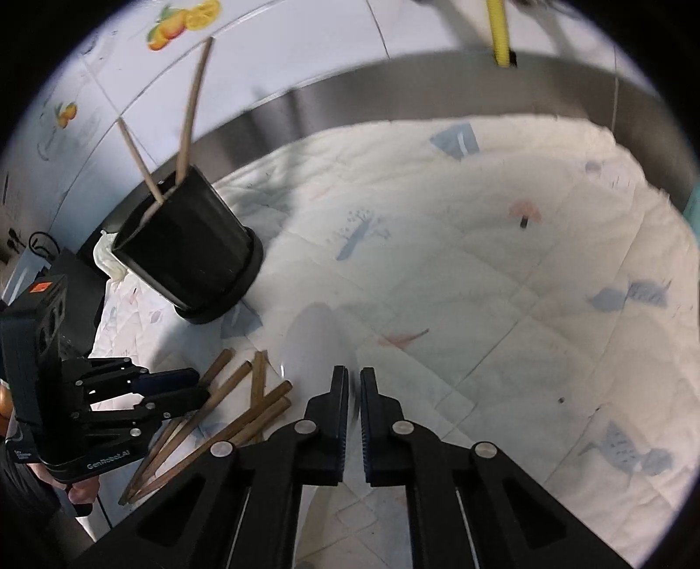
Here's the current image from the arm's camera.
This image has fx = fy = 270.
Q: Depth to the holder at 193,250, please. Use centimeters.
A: 18 cm
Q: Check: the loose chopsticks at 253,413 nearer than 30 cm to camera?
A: Yes
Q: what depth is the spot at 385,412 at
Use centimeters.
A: 9 cm
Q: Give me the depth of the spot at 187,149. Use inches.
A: 6 in
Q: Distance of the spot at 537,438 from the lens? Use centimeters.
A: 10 cm
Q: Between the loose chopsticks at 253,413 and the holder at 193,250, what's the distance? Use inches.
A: 5 in
